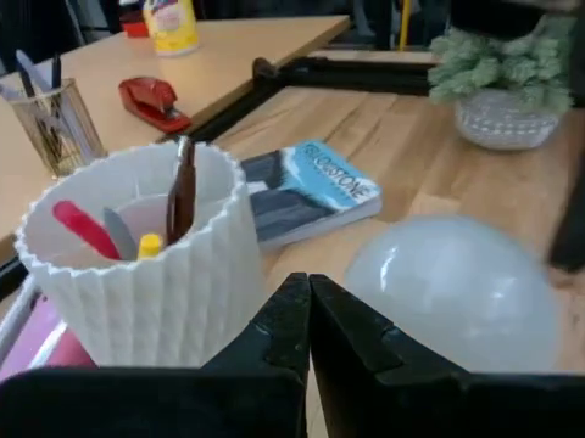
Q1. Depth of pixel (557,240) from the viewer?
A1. roughly 114 mm

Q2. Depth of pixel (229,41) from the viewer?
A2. roughly 913 mm

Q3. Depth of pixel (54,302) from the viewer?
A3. roughly 172 mm

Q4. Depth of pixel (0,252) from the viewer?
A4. roughly 374 mm

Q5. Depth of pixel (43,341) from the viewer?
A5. roughly 239 mm

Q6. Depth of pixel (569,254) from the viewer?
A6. roughly 112 mm

